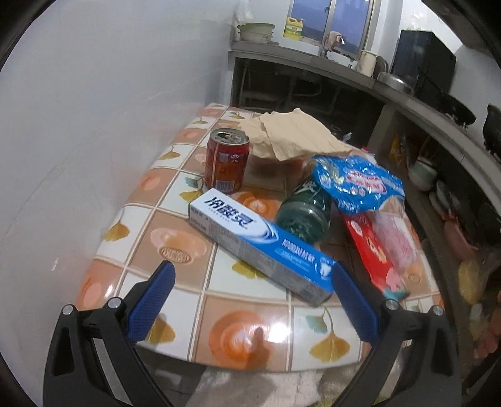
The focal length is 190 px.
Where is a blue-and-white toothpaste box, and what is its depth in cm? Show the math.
Position in the image: (259, 244)
Opposite edges: (251, 266), (276, 225)
Apparent size = sqrt((276 - 251)^2 + (266 - 225)^2) = 48 px
Real size: about 5.6 cm
Depth = focal length * real size / apparent size = 190 * 5.6 / 48 = 22.2 cm
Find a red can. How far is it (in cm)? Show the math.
Position in the image: (226, 161)
Opposite edges: (206, 155), (246, 164)
Apparent size = sqrt((246 - 206)^2 + (164 - 155)^2) = 41 px
Real size: about 6.1 cm
Depth = focal length * real size / apparent size = 190 * 6.1 / 41 = 28.3 cm
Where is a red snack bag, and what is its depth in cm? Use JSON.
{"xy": [381, 254], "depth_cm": 24.9}
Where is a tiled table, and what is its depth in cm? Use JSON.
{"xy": [250, 332], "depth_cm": 16.9}
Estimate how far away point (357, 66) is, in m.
1.118
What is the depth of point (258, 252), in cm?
20.5
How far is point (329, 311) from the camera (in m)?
0.192
